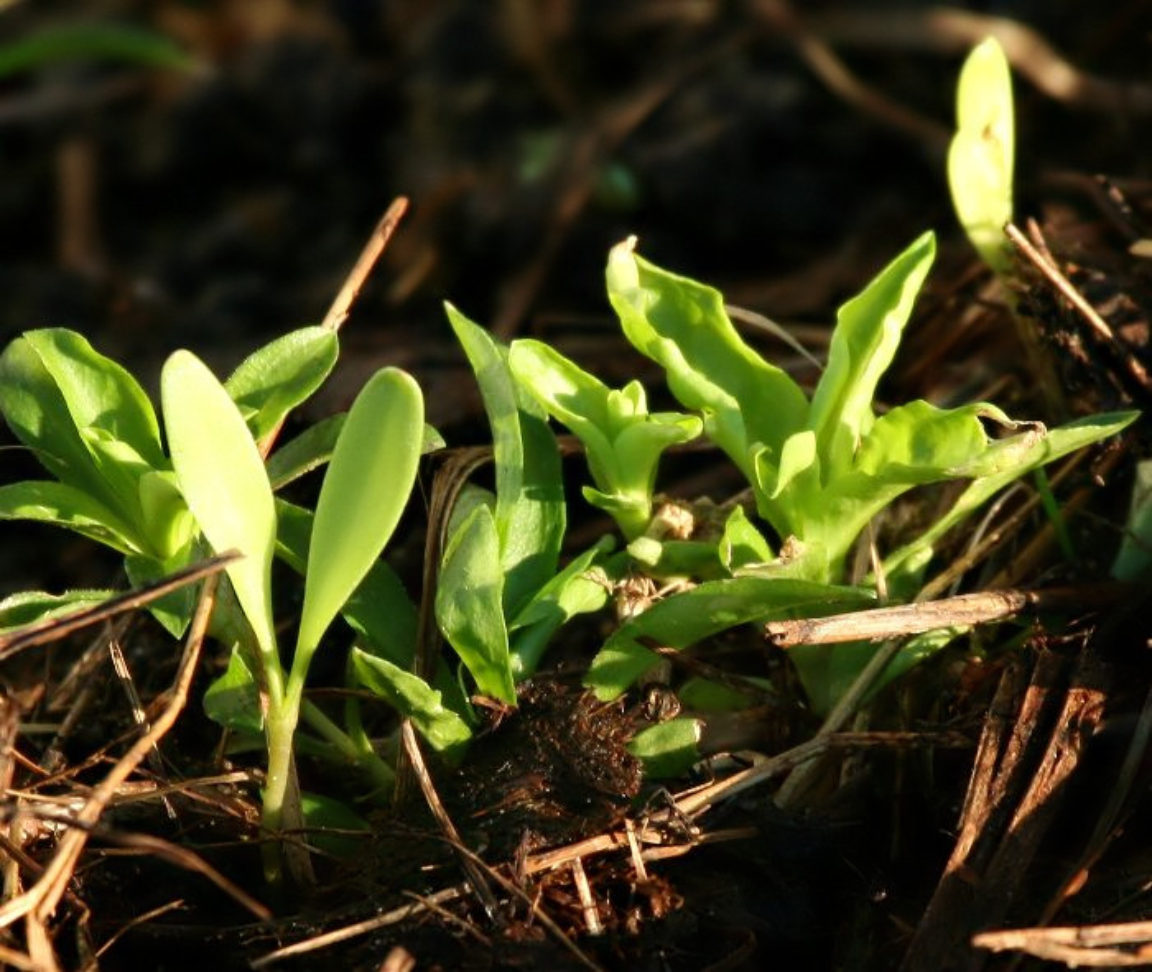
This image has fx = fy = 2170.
Measured in 3D, the distance from the thin stick at <938, 614> to the green stem at <278, 777> is 7.2 centimetres.
From the viewpoint of this photo, the thin stick at <938, 614> is 23.3 centimetres away.
The green leaf at <222, 482> has a depth from the camera of 22.1 centimetres.
